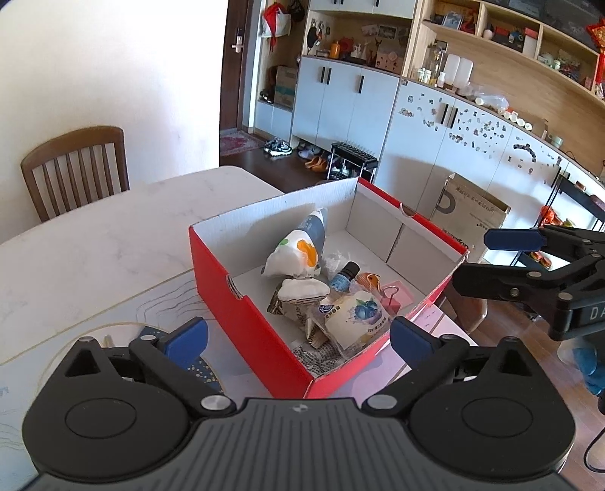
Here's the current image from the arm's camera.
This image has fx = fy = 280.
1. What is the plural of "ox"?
The plural of "ox" is "oxen".
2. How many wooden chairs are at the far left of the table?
Just one
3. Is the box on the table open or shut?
Open
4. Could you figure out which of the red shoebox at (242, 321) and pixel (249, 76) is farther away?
pixel (249, 76)
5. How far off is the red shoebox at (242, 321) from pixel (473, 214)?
1.65 metres
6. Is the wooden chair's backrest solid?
No, the wooden chair's backrest is made of slats with gaps between them.
